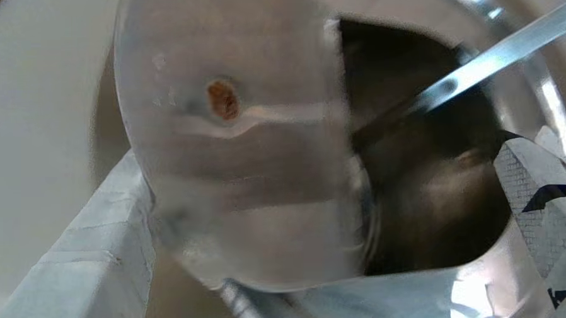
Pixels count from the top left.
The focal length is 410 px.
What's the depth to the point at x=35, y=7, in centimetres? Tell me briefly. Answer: The camera sees the point at x=35, y=7 at a depth of 17.3cm.
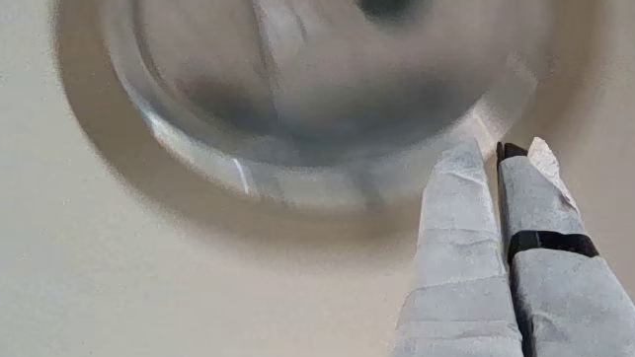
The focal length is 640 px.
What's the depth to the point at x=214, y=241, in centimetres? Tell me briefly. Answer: The camera sees the point at x=214, y=241 at a depth of 34.6cm.
